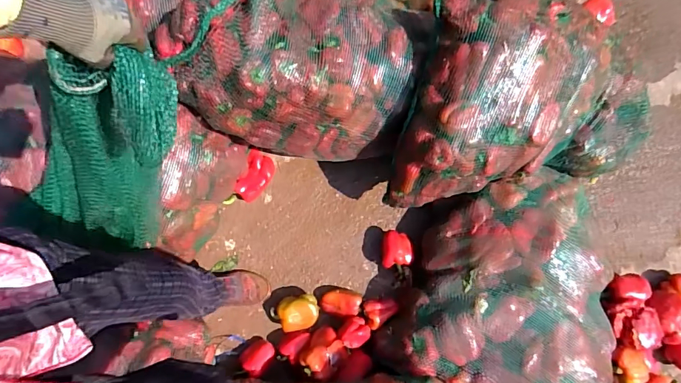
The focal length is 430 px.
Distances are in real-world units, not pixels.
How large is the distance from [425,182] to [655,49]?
0.921 m

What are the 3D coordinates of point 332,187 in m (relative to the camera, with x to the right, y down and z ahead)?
(-0.022, -0.012, 1.229)

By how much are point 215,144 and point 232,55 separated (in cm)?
24.7

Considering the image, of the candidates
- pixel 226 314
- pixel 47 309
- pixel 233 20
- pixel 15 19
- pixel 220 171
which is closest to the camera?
pixel 15 19

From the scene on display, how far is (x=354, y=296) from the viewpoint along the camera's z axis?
1.130m

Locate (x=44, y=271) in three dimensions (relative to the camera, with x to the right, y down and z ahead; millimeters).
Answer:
(-339, 92, 491)

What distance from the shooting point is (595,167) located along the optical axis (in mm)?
1015

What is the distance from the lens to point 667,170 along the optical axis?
1218mm

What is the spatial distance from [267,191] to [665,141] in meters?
1.149

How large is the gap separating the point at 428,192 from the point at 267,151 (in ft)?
1.663

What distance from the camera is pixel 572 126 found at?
0.978 meters

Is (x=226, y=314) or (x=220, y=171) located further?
(x=226, y=314)

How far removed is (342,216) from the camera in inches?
47.82

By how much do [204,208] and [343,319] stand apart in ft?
1.491

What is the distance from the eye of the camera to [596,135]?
99.6 cm

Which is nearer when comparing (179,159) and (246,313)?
(179,159)

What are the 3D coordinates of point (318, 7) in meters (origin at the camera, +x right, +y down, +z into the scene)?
(-0.046, -0.389, 0.906)

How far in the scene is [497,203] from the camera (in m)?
1.039

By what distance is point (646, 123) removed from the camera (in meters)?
1.082

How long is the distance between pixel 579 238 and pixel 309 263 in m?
0.673

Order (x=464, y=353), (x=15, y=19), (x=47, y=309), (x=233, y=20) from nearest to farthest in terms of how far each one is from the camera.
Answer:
(x=15, y=19), (x=47, y=309), (x=233, y=20), (x=464, y=353)

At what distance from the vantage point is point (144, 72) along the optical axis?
48.8cm

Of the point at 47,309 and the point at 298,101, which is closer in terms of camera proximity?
the point at 47,309
